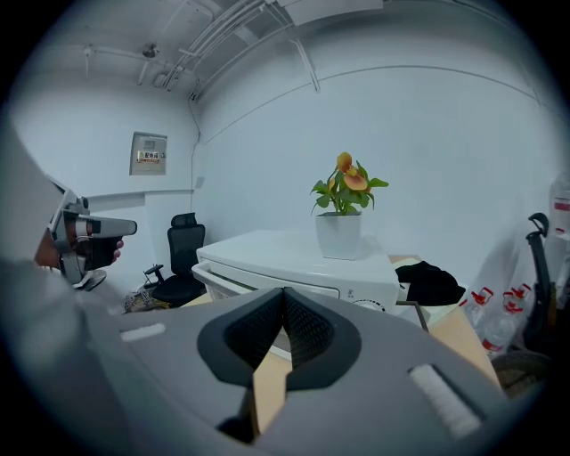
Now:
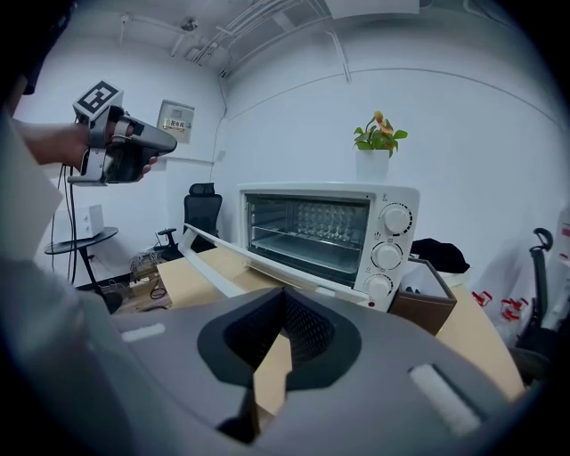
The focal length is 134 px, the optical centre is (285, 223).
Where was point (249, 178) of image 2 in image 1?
[231, 203]
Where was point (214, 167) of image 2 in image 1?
[194, 195]
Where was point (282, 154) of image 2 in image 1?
[259, 177]
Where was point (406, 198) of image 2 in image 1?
[380, 293]
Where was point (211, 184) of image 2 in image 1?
[192, 214]
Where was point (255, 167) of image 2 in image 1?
[234, 192]
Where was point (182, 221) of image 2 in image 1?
[168, 256]
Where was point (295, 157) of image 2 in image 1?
[272, 178]
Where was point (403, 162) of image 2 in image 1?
[384, 171]
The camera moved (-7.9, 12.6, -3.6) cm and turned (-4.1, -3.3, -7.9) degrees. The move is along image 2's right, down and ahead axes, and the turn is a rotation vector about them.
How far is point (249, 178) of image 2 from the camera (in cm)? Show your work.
In image 1: (231, 203)
Lens distortion: small
Corrected for the turn = (231, 203) rotated by (4.1, 3.3, 7.9) degrees = (243, 187)
Shift in y = 187 - 178 = 9 px, too small to triangulate
Depth by eye ≈ 149.9 cm
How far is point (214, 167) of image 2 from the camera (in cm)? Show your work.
In image 1: (194, 195)
Lens distortion: too large to triangulate
Depth by eye ≈ 172.0 cm
